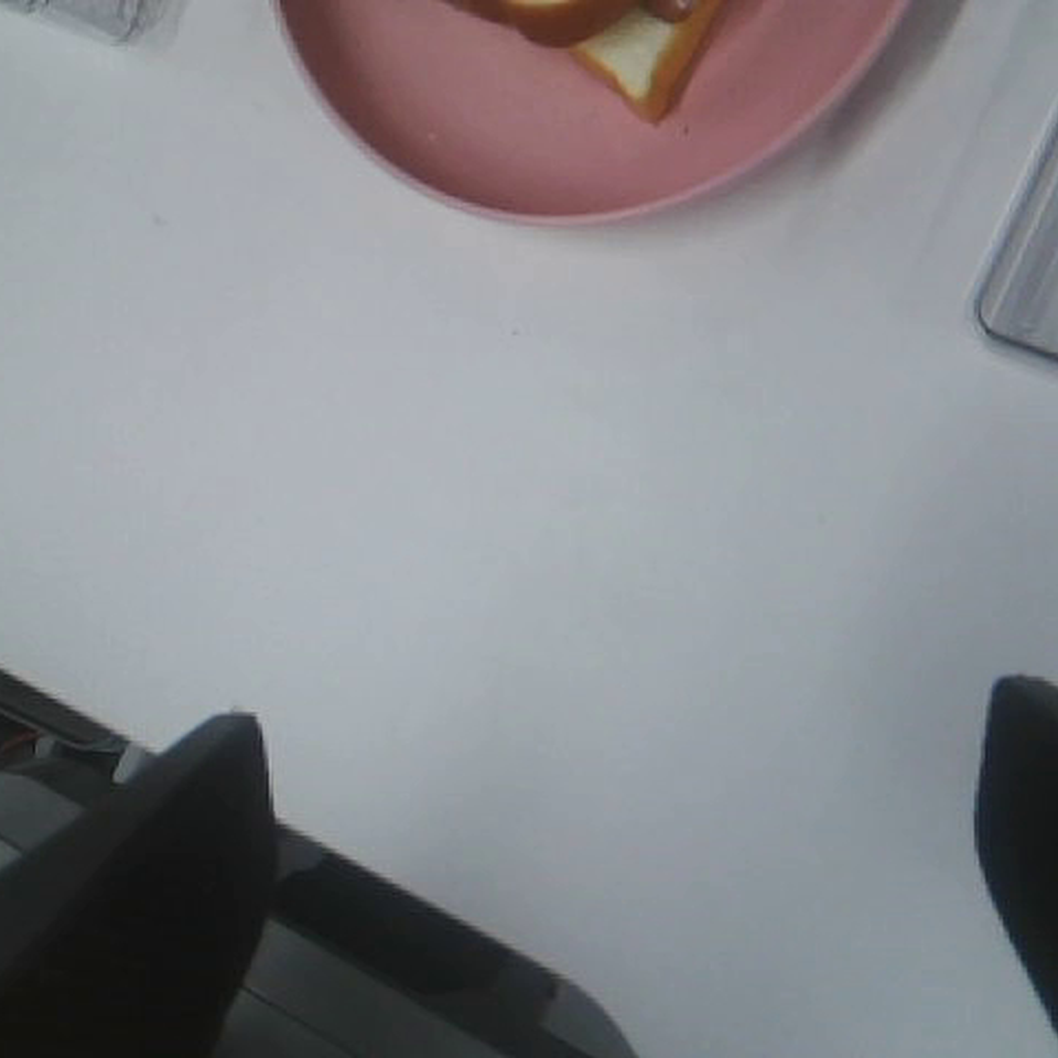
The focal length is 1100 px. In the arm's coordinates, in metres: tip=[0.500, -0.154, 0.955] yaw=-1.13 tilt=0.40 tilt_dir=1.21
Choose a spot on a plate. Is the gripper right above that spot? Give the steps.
Plate: at (479, 115)
Where the gripper would land: (793, 539)
Offset right in the image ≈ -0.100 m
Offset up in the image ≈ 0.129 m
Image right, in the arm's axes = (cos(yaw), sin(yaw)) = (cos(-1.13), sin(-1.13)) = (0.427, -0.904)
Image up, in the arm's axes = (-sin(yaw), cos(yaw)) = (0.904, 0.427)
Move = offset right × image right + offset up × image up = -0.100 × (0.427, -0.904) + 0.129 × (0.904, 0.427) = (0.074, 0.145) m
New position = tip + move = (0.500, -0.154) + (0.074, 0.145) = (0.574, -0.009) m
Length of the move = √(0.074² + 0.145²) = 0.163 m
Lined up (within 0.02 m)? 0.163 ≥ 0.02, so no
